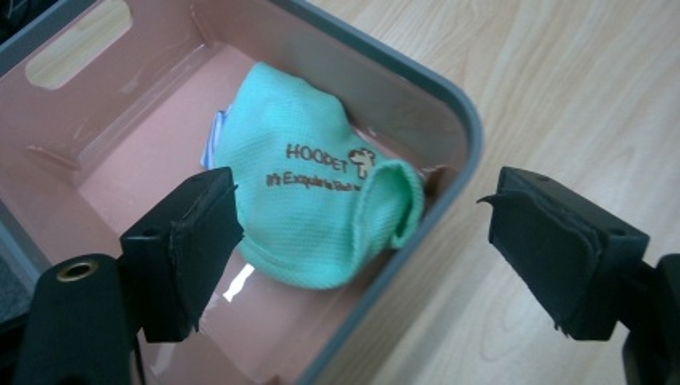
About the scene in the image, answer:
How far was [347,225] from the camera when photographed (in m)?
0.201

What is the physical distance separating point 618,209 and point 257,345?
249 millimetres

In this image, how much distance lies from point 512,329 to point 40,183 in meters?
0.324

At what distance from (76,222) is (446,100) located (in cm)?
24.6

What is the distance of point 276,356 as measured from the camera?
8.50 inches

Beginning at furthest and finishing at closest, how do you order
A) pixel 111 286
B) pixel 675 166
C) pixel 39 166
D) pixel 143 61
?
pixel 143 61 → pixel 39 166 → pixel 675 166 → pixel 111 286

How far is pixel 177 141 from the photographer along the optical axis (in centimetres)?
27.5

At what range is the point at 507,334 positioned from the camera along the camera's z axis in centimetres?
20.7

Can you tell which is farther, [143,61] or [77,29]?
[143,61]

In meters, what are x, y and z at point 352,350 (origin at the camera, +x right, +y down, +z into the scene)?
(0.007, 0.097, 0.214)

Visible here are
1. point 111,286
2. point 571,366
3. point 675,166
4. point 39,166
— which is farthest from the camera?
point 39,166

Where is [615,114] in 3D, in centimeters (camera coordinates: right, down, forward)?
(19.7, -5.6, 24.8)

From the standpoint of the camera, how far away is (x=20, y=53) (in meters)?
0.219

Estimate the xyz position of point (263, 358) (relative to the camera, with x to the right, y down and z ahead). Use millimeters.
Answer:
(-48, 104, 217)

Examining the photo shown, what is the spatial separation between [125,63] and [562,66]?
13.28 inches

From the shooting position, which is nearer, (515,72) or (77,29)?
(77,29)

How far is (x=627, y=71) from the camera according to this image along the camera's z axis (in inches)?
10.20

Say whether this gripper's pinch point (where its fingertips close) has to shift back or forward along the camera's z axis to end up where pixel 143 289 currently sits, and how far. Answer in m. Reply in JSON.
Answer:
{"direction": "back", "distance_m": 0.043}

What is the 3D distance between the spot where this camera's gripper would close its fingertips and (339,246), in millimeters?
91

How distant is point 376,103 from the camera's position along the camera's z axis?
0.216 m

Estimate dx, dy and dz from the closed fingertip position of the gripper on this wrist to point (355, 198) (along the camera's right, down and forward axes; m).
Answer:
(-0.001, 0.001, 0.097)

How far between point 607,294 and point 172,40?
1.068ft

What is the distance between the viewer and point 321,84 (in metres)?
0.242

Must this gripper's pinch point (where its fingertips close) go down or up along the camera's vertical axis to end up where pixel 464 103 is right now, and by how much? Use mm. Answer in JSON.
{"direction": "up", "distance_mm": 44}

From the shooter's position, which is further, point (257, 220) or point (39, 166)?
point (39, 166)

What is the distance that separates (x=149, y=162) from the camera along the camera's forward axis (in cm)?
27.1
